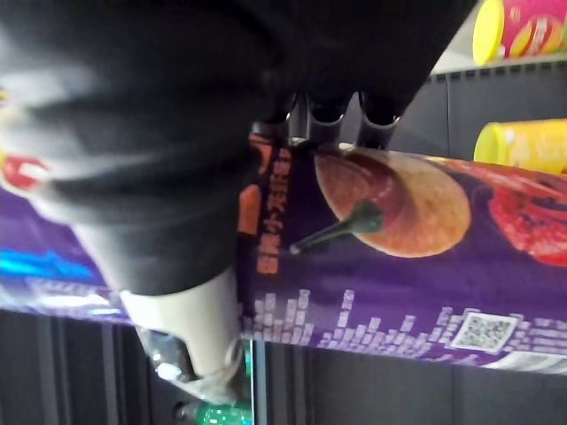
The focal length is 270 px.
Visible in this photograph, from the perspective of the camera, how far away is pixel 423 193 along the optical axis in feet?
0.299

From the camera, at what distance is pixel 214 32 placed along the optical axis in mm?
40

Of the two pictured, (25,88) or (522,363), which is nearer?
(25,88)

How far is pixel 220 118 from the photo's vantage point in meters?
0.046

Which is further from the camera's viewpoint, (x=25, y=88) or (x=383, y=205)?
(x=383, y=205)

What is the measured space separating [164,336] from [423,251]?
0.080m

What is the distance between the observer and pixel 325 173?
0.092 metres

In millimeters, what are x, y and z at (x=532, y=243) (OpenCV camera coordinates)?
(84, 7, 87)

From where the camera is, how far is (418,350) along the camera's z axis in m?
0.090

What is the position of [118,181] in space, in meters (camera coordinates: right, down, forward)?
(-0.028, -0.007, 0.047)

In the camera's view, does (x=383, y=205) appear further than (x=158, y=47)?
Yes

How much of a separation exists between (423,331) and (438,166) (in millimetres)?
59

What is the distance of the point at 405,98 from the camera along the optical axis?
0.269 ft

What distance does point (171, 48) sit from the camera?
0.037 meters

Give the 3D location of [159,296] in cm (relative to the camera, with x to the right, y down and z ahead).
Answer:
(-2.8, 1.7, 6.3)

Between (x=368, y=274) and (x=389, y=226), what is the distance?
0.057 feet

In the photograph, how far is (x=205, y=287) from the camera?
0.065 meters

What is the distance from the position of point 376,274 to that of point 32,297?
106 mm

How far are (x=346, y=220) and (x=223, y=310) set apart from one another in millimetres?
47

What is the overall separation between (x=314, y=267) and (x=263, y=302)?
19mm

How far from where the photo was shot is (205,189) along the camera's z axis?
0.051 m
